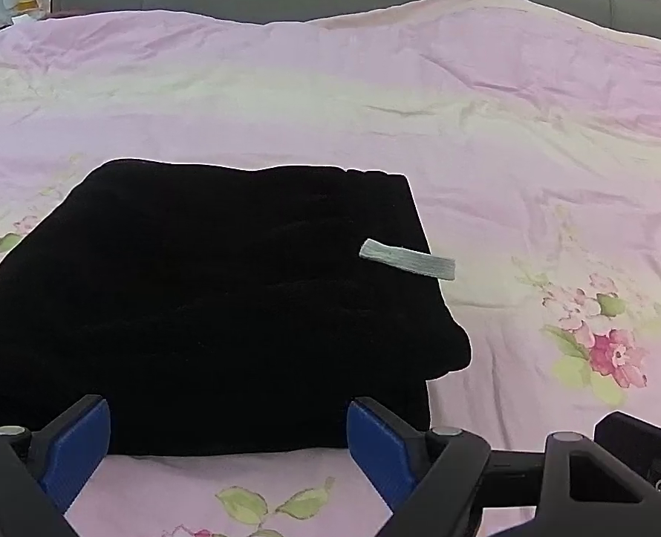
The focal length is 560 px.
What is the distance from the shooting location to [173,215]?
0.412 metres

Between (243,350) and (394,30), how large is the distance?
1.036 m

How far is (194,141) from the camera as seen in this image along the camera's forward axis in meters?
0.674

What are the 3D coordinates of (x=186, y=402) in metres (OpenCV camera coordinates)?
(-0.078, 0.075, 0.291)

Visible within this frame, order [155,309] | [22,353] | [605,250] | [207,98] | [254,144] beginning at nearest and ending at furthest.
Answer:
[22,353] < [155,309] < [605,250] < [254,144] < [207,98]

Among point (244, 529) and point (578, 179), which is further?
point (578, 179)

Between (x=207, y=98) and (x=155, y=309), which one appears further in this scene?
(x=207, y=98)

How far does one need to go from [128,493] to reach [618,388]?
38.2 cm

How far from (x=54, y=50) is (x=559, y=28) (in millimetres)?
1082

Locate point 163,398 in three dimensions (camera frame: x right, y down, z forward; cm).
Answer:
(-9.0, 7.2, 28.6)

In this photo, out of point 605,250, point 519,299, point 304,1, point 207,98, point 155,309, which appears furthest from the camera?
point 304,1

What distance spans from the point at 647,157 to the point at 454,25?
0.512 m

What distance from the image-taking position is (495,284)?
1.656 feet

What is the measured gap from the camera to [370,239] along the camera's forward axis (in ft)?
1.229

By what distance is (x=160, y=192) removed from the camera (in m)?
0.434

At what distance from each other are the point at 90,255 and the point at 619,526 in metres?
0.356

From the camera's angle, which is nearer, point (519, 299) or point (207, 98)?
point (519, 299)

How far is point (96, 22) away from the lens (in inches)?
38.38

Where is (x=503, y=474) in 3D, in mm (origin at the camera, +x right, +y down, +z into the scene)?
(33, 37, 92)

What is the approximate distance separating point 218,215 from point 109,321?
142 mm

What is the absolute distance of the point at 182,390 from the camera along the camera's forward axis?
0.950ft

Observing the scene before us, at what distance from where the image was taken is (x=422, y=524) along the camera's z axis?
72mm

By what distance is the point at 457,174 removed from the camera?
26.62 inches
